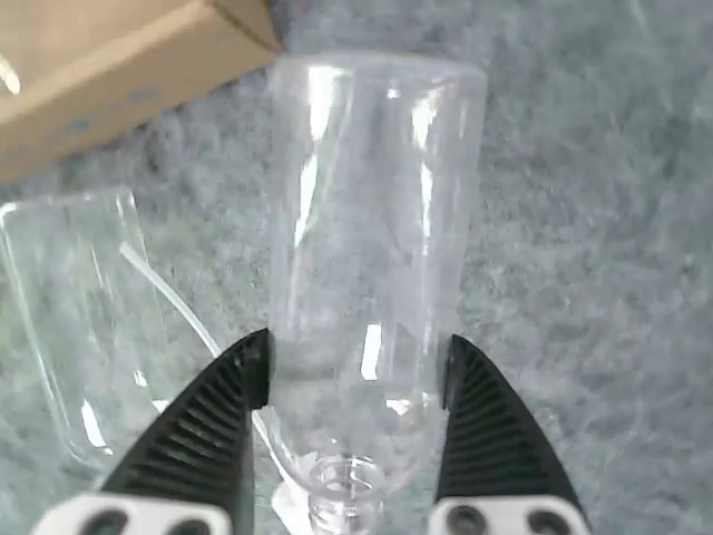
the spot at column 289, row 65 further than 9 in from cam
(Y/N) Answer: N
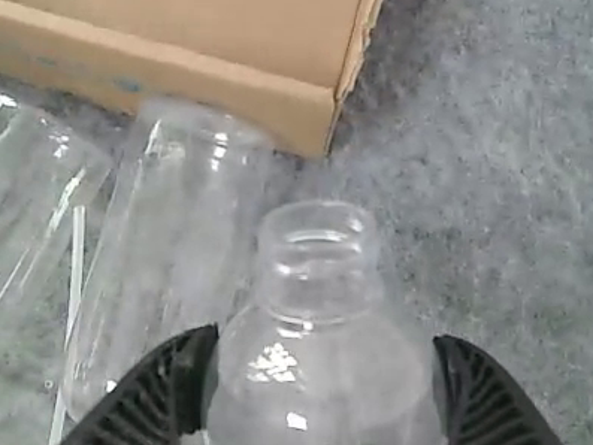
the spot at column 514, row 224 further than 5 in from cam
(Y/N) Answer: Y
